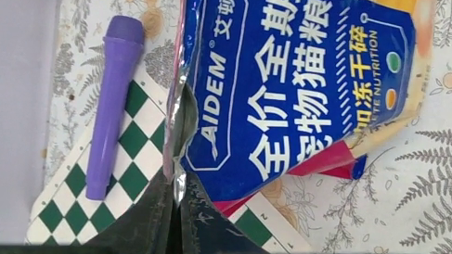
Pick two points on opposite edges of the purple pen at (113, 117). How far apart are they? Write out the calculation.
Physical size ≈ 23.0 cm
Edges: (103, 198), (127, 17)
Apparent size = √((127 - 103)² + (198 - 17)²) = 183 px
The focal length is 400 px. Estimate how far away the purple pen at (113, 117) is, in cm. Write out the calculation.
Depth = focal length × physical size / apparent size = 400 × 23.0 / 183 = 50.3 cm
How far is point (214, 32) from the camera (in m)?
0.15
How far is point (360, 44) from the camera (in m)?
0.20
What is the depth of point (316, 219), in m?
0.38
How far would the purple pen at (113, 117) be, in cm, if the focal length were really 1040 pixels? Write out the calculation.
Depth = focal length × physical size / apparent size = 1040 × 23.0 / 183 = 130.7 cm
